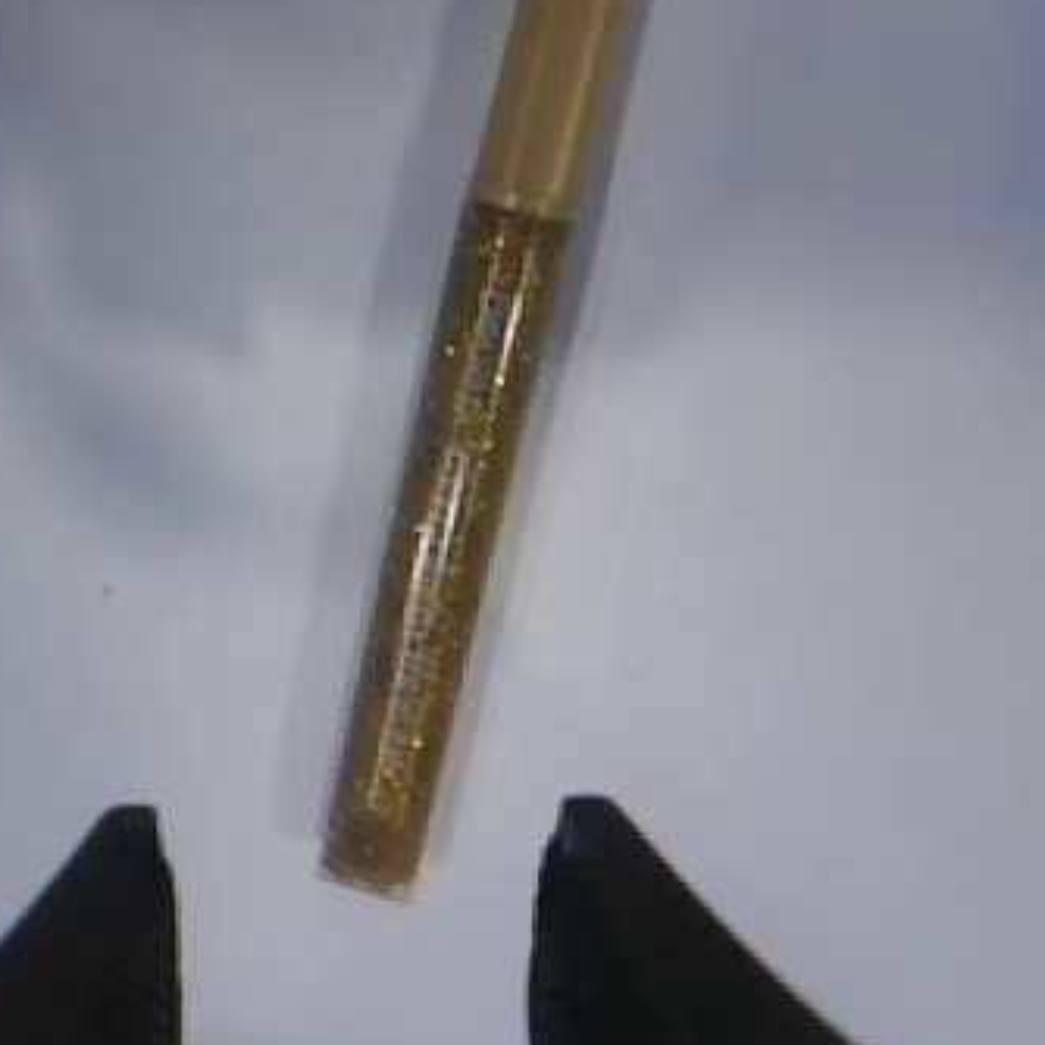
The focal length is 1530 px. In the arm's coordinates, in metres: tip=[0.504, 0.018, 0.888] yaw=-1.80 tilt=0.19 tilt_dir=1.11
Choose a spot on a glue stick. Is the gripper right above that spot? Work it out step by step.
Glue stick: pixel (458, 495)
Spot straight below the gripper: (449, 482)
Gap right in the picture ≈ 0.000 m
Gap up in the picture ≈ -0.002 m
Picture right, in the arm's axes = (cos(yaw), sin(yaw)) = (cos(-1.80), sin(-1.80)) = (-0.227, -0.974)
Picture up, in the arm's axes = (-sin(yaw), cos(yaw)) = (0.974, -0.227)
Move = gap right × picture right + gap up × picture up = 0.000 × (-0.227, -0.974) + (-0.002) × (0.974, -0.227) = (-0.002, 0.000) m
Target = tip + move = (0.504, 0.018) + (-0.002, 0.000) = (0.502, 0.018) m
Length of the move = √((-0.002)² + 0.000²) = 0.002 m
Lined up (within 0.02 m)? 0.002 < 0.02, so yes
